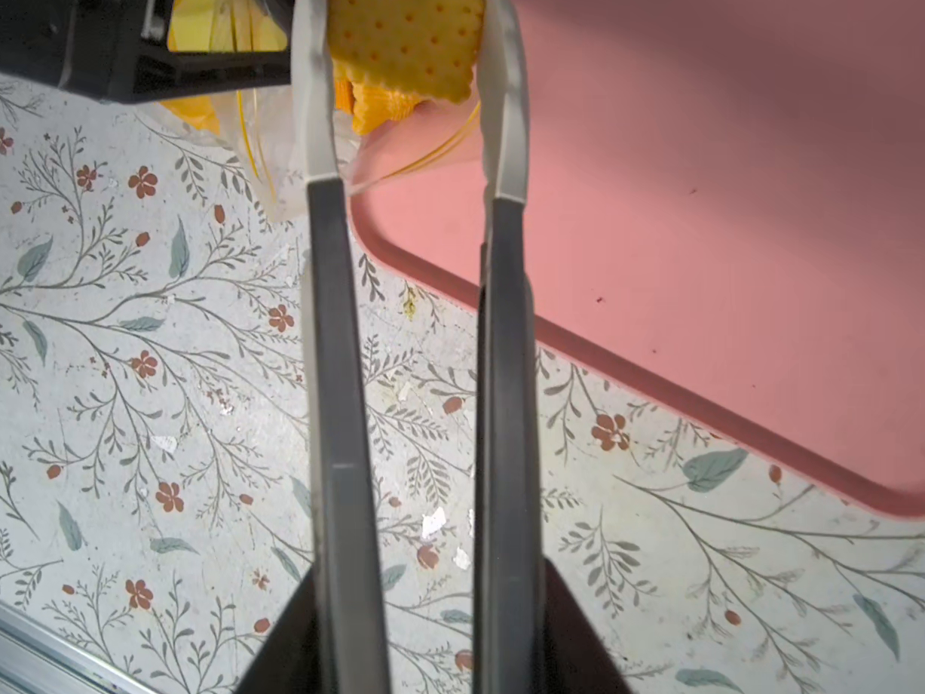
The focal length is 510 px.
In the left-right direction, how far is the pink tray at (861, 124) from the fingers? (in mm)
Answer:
Right: 180 millimetres
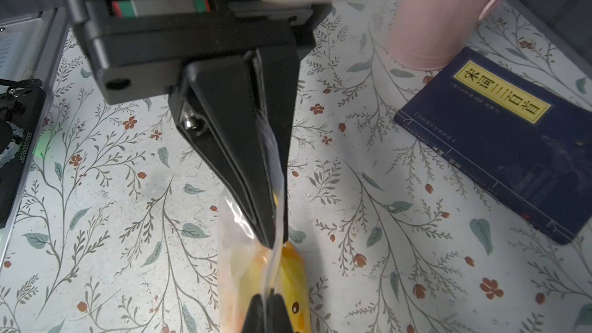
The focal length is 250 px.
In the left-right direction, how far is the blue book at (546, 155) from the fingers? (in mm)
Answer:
Right: 266 millimetres
